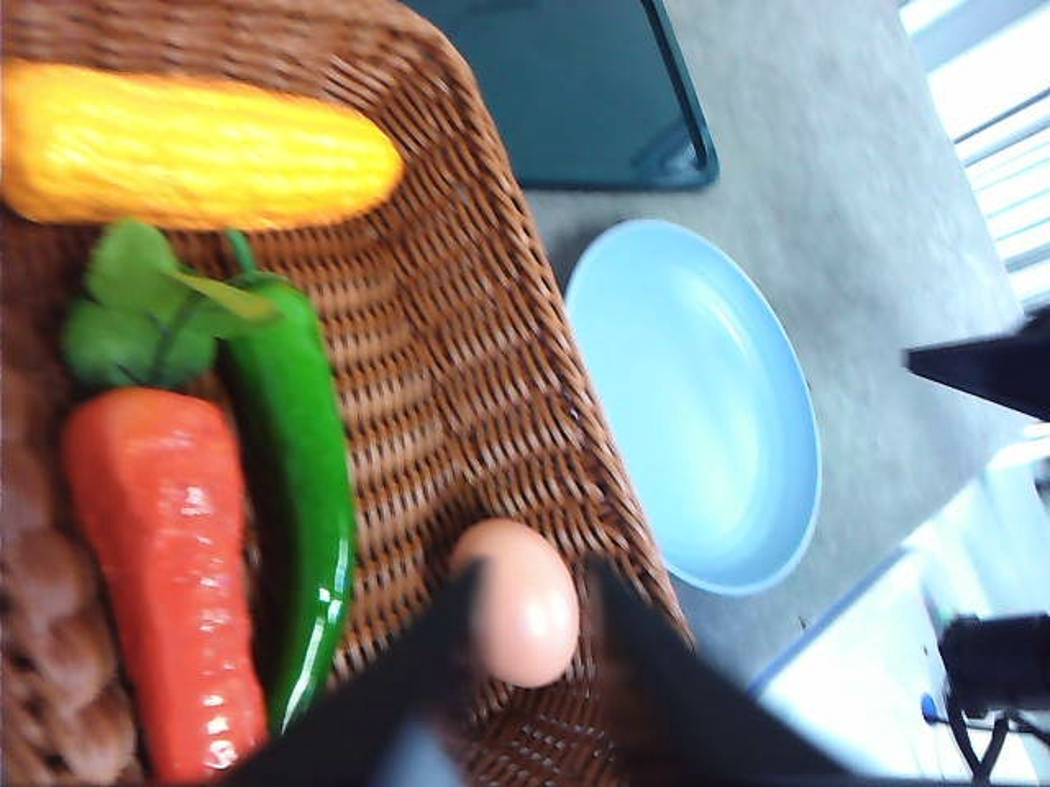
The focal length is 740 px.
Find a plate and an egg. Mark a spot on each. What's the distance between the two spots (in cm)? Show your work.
Plate: at (691, 359), depth ≈ 43.6 cm
Egg: at (527, 607), depth ≈ 25.3 cm
Difference in the image plane ≈ 13.0 cm
Depth difference = 43.6 − 25.3 = 18.3 cm
Distance = √(difference in the image plane² + depth difference²) = √(13.0² + 18.3²) = 22.4 cm
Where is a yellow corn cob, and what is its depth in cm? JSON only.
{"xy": [104, 146], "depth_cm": 20.0}
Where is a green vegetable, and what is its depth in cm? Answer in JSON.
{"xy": [274, 368], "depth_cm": 22.9}
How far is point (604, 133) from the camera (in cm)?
44.3
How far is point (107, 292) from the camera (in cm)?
19.0
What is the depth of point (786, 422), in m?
0.461
